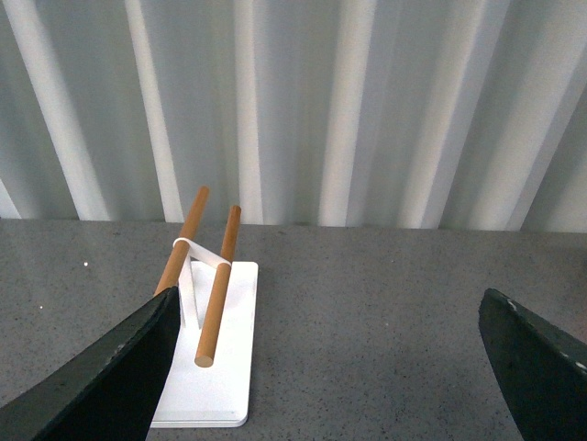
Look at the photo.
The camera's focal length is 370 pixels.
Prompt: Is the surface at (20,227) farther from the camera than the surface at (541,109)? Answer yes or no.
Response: yes

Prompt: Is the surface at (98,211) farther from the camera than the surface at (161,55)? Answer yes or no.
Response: yes

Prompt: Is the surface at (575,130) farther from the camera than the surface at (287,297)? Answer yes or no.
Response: yes

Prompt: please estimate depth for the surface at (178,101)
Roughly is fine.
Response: 55 centimeters

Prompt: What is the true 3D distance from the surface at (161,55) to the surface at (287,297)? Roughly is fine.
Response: 38 centimeters

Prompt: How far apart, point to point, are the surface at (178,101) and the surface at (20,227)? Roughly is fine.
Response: 37 centimeters

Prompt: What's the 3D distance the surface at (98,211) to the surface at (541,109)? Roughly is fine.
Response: 75 centimeters

